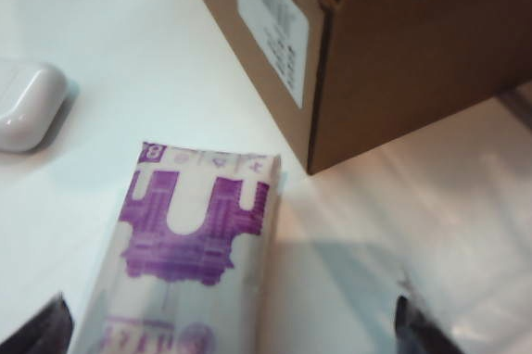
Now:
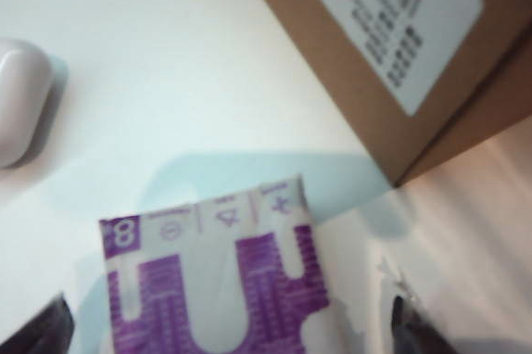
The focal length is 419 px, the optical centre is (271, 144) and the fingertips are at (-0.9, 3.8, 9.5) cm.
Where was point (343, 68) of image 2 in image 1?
[270, 85]
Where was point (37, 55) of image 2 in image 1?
[59, 73]
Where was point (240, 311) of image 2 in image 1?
[201, 214]
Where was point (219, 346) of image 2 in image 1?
[179, 229]
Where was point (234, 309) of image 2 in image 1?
[198, 212]
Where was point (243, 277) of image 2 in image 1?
[212, 197]
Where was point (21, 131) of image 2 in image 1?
[40, 124]
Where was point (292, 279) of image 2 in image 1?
[241, 209]
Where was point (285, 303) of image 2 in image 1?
[231, 220]
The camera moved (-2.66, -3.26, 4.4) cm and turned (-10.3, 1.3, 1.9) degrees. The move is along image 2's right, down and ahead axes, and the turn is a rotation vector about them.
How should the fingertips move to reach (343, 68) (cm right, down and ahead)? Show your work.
Same point in image 1: (270, 85)
Lens distortion: small
Without the rotation = (270, 85) rotated by (10.3, -1.3, -1.9) degrees = (257, 6)
Parallax in x = 257 - 343 = -86 px
Pixels from centre = 257 - 271 = -14 px
Depth = (focal length × move right - pixels from centre × move ahead) / parallax = (419 × (-2.66) - (-14) × 4.4) / (-86) = (-1114.54 - (-61.6)) / (-86) = -1052.94 / (-86) = 12.2 cm
Right of the camera = (x - centre x) × depth / focal length = (343 - 271) × 12.2 / 419 = 2.1 cm
Down from the camera = (y - centre y) × depth / focal length = (68 - 144) × 12.2 / 419 = -2.2 cm
From the fingertips = (right, down, depth) - fingertips = (2.1, -2.2, 12.2) - (-0.9, 3.8, 9.5) = (3.0, -6.0, 2.7) cm
Would the fingertips close on that exact spot? no
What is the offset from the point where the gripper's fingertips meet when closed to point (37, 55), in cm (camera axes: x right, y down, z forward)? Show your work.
Same point in image 1: (59, 73)
Lens distortion: small
Without the rotation = (59, 73) rotated by (10.3, -1.3, -1.9) degrees = (33, -1)
Parallax in y = -1 - 55 = -56 px
Pixels from centre = -1 - 144 = -145 px
Depth = (focal length × move down - pixels from centre × move ahead) / parallax = (419 × (-3.26) - (-145) × 4.4) / (-56) = (-1365.94 - (-638)) / (-56) = -727.94 / (-56) = 13.0 cm
Right of the camera = (x - centre x) × depth / focal length = (37 - 271) × 13.0 / 419 = -7.3 cm
Down from the camera = (y - centre y) × depth / focal length = (55 - 144) × 13.0 / 419 = -2.8 cm
From the fingertips = (right, down, depth) - fingertips = (-7.3, -2.8, 13.0) - (-0.9, 3.8, 9.5) = (-6.4, -6.6, 3.5) cm
Would the fingertips close on that exact spot? no
